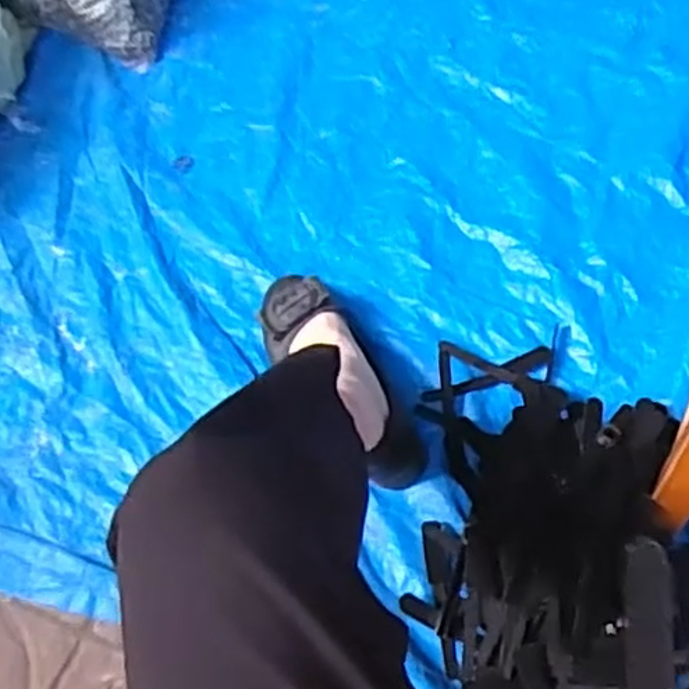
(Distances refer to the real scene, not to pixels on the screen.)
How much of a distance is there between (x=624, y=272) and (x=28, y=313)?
1.938ft

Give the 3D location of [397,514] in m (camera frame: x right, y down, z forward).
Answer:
(0.050, 0.154, 0.792)

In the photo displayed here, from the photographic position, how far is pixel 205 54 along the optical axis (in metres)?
1.062

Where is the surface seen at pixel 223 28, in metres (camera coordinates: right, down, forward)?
(-0.130, -0.357, 1.073)

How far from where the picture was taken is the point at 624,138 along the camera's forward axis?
0.925 metres

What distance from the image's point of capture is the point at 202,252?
0.939 m

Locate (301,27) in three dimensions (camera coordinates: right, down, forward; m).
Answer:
(-0.042, -0.360, 1.062)

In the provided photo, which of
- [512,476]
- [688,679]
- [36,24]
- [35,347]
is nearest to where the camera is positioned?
[688,679]

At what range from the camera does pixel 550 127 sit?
953 millimetres

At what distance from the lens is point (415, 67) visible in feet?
3.345

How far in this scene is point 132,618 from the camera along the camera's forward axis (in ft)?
1.239

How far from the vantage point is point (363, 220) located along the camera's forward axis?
0.935m

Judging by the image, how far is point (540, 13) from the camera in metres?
1.022

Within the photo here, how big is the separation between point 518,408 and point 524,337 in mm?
83

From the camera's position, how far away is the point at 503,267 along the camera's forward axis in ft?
2.911

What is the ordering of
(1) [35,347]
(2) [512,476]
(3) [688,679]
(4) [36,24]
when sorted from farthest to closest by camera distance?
(4) [36,24]
(1) [35,347]
(2) [512,476]
(3) [688,679]

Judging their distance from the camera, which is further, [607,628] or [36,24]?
[36,24]

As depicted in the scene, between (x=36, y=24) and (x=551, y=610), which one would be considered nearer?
(x=551, y=610)

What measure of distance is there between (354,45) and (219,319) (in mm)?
367

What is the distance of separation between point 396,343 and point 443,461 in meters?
0.127

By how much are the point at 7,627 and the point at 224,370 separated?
0.953ft

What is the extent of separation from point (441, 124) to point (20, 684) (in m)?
0.683

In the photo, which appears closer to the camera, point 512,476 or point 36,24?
point 512,476
